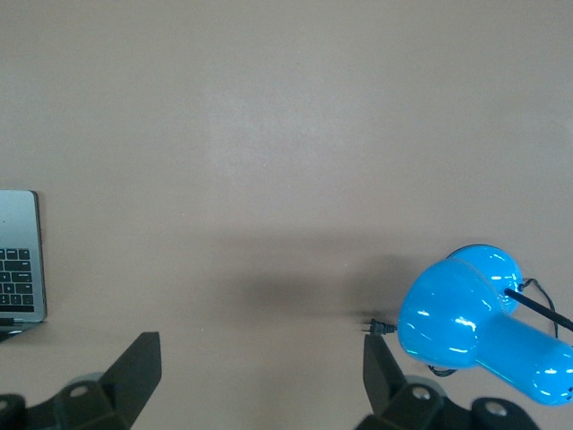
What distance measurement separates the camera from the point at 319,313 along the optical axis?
1.837 ft

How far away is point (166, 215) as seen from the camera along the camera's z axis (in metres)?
0.539

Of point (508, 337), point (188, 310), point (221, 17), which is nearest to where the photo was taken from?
point (508, 337)

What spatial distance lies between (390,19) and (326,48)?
0.337ft

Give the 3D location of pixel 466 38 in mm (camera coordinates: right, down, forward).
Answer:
(261, -262, 506)

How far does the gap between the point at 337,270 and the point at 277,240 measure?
10.5 cm

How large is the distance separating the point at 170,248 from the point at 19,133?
287 mm

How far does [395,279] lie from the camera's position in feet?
1.814

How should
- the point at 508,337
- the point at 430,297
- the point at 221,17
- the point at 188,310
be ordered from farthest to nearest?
the point at 188,310, the point at 221,17, the point at 430,297, the point at 508,337

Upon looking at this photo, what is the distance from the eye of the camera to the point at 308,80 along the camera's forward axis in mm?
514

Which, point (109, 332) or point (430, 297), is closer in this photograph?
point (430, 297)

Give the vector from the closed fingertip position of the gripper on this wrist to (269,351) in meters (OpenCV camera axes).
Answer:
(-0.020, 0.163, 0.405)

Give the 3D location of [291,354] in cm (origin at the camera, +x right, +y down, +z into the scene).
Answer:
(0.4, 22.7, 56.9)

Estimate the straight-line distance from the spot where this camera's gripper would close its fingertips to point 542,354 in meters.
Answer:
0.242

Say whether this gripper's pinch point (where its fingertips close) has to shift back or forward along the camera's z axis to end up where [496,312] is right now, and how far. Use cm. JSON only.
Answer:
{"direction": "forward", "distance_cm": 15.1}

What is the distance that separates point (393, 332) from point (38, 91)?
66.7cm

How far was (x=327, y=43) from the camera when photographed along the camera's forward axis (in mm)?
507

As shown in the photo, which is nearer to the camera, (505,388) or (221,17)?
(221,17)

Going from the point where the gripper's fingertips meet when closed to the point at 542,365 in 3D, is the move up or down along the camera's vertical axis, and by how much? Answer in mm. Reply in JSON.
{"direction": "down", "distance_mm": 56}

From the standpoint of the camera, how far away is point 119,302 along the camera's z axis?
1.829 feet

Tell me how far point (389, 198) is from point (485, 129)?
0.179 m

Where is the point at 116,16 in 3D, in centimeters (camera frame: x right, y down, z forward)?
(-25.2, -29.2, 50.2)

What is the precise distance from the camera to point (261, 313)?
1.837 ft

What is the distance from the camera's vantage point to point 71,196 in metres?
0.535

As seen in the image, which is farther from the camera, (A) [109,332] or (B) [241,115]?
(A) [109,332]

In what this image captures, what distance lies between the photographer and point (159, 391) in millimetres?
578

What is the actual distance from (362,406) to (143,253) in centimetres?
44.2
